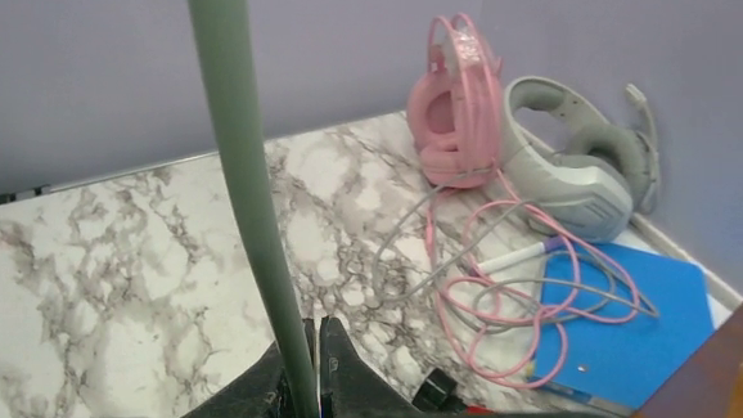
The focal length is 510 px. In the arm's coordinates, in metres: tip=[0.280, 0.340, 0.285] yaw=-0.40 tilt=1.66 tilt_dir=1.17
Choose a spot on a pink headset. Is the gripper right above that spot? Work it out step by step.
Pink headset: at (469, 75)
Where the gripper would land: below the image
Error right in the image ≈ 0.138 m
Error up in the image ≈ 0.365 m
Image right, in the arm's axes = (cos(yaw), sin(yaw)) = (cos(-0.40), sin(-0.40)) = (0.921, -0.389)
Image up, in the arm's axes = (-sin(yaw), cos(yaw)) = (0.389, 0.921)
Move = error right × image right + error up × image up = 0.138 × (0.921, -0.389) + 0.365 × (0.389, 0.921) = (0.269, 0.282) m
Goal = tip + move = (0.280, 0.340) + (0.269, 0.282) = (0.549, 0.622) m
Distance to move = √(0.269² + 0.282²) = 0.390 m
Lined up (within 0.02 m)? 0.390 ≥ 0.02, so no
